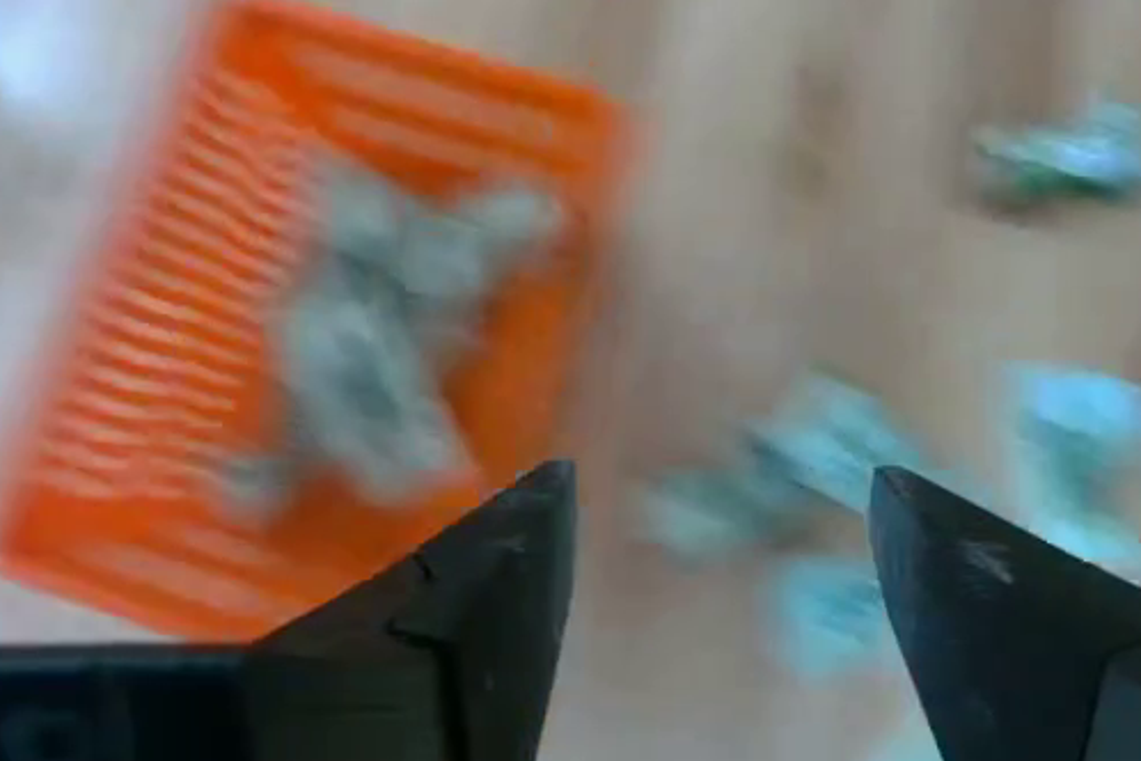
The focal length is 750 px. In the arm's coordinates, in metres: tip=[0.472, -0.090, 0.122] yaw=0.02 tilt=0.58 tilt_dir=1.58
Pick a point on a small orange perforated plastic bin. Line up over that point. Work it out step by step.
Small orange perforated plastic bin: at (115, 532)
Spot straight below the gripper: (703, 526)
Error right in the picture ≈ -0.155 m
Error up in the picture ≈ -0.002 m
Picture right, in the arm's axes = (cos(yaw), sin(yaw)) = (cos(0.02), sin(0.02)) = (1.000, 0.020)
Picture up, in the arm's axes = (-sin(yaw), cos(yaw)) = (-0.020, 1.000)
Move = error right · picture right + error up · picture up = -0.155 · (1.000, 0.020) + (-0.002) · (-0.020, 1.000) = (-0.155, -0.005) m
Target = tip + move = (0.472, -0.090) + (-0.155, -0.005) = (0.317, -0.095) m
Distance to move = √((-0.155)² + (-0.005)²) = 0.155 m
Already lined up (within 0.02 m)? 0.155 ≥ 0.02, so no
